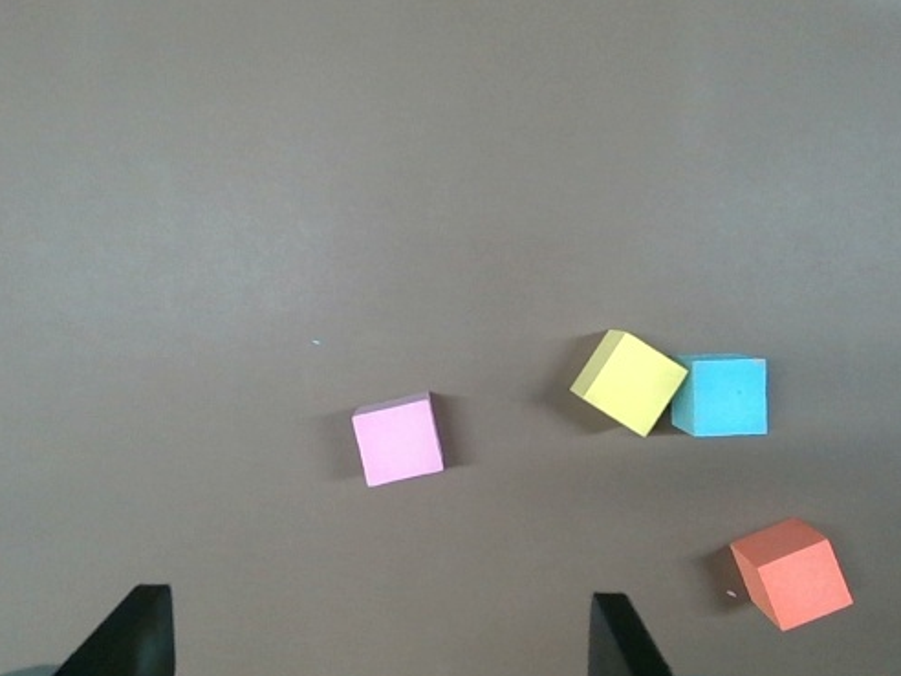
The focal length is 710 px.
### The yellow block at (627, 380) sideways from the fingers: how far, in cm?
right: 16.9 cm

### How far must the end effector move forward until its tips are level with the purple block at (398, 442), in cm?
around 40.8 cm

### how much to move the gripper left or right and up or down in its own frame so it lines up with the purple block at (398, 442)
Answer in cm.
left: 1.4 cm, down: 4.1 cm

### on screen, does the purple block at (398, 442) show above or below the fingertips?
above

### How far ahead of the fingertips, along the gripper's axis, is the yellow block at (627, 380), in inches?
around 15.9 in

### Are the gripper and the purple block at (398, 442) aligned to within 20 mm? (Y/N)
N

